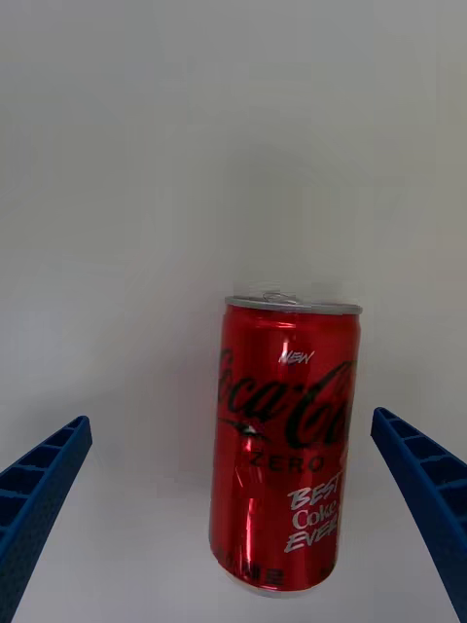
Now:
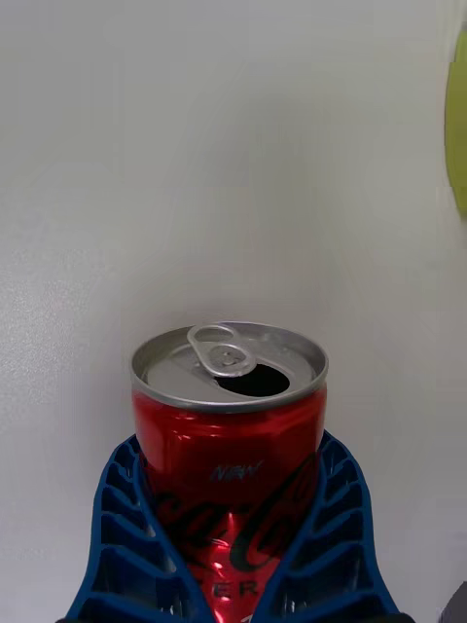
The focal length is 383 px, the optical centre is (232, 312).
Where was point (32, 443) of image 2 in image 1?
[143, 407]
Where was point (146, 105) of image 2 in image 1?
[247, 137]
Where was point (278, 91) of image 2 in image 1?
[346, 129]
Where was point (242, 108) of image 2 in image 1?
[318, 141]
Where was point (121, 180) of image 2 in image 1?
[226, 194]
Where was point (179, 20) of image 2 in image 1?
[274, 75]
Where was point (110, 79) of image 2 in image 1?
[222, 117]
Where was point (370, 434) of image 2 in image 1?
[415, 416]
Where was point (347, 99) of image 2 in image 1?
[398, 136]
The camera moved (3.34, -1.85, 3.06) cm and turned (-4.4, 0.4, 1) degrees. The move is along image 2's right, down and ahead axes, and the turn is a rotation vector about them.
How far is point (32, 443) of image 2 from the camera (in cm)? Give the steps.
Match in image 1: (143, 407)
Lens distortion: small
With the camera's turn undone = (143, 407) rotated by (4.4, -0.4, -1) degrees = (143, 378)
Parallax in x = 143 - 32 = 111 px
Pixels from centre = 143 - 232 = -89 px
Depth = (focal length × move right - pixels from centre × move ahead) / parallax = (383 × 3.34 - (-89) × 3.06) / 111 = (1279.22 - (-272.34)) / 111 = 1551.56 / 111 = 14.0 cm
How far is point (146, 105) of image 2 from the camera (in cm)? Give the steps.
Match in image 1: (247, 137)
Lens distortion: small
With the camera's turn undone = (247, 137) rotated by (4.4, -0.4, -1) degrees = (241, 100)
Parallax in x = 241 - 146 = 95 px
Pixels from centre = 241 - 232 = 9 px
Depth = (focal length × move right - pixels from centre × move ahead) / parallax = (383 × 3.34 - 9 × 3.06) / 95 = (1279.22 - 27.54) / 95 = 1251.68 / 95 = 13.2 cm
